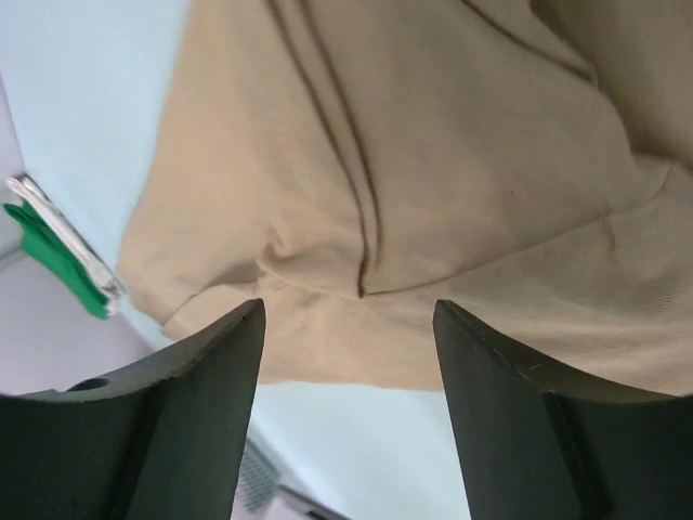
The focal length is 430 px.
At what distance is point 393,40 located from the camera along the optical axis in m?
0.135

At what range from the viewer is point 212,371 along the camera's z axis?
9.6 centimetres

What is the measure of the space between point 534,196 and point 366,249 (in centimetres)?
8.4

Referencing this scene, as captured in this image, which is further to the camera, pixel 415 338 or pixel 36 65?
pixel 36 65

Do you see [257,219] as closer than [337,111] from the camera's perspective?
No

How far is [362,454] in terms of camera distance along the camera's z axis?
36.3 cm

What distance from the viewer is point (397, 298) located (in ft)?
0.673

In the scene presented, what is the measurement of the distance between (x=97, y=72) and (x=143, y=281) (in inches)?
9.54

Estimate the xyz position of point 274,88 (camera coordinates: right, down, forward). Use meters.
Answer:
(-0.033, -0.074, 0.178)

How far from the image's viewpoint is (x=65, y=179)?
449mm

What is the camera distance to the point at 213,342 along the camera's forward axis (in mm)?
99

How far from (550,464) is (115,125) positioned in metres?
0.346

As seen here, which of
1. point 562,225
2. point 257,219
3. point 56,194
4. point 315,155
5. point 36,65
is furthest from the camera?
point 56,194

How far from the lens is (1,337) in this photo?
79.5 cm

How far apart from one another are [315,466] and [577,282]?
413 mm

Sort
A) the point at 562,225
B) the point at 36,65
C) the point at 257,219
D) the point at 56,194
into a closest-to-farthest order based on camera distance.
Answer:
the point at 562,225
the point at 257,219
the point at 36,65
the point at 56,194

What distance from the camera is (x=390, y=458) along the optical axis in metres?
0.333

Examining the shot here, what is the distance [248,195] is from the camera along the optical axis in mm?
240

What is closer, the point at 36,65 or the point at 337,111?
the point at 337,111

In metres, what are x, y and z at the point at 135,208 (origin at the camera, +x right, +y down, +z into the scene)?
(-0.186, -0.047, 0.363)

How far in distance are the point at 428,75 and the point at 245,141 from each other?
110mm

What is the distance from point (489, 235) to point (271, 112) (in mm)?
108

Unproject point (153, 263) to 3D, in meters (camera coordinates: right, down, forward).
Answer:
(-0.195, 0.001, 0.415)
